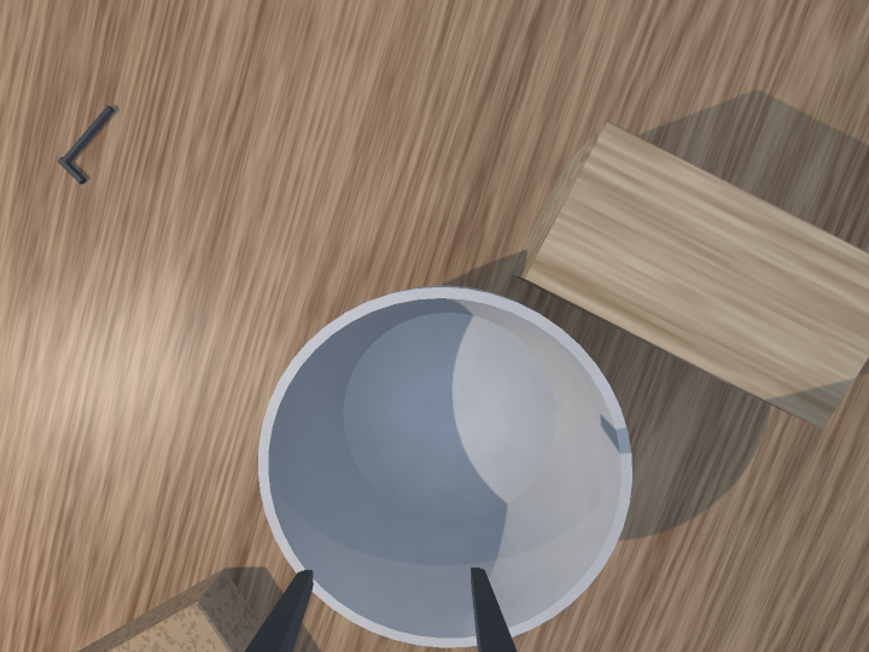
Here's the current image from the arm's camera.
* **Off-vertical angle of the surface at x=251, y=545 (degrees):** 90
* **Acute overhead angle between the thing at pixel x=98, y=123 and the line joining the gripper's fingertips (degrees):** 44
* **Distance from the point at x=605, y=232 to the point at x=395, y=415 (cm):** 11.7
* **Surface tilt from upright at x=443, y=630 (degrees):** 0
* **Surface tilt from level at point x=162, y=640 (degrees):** 0
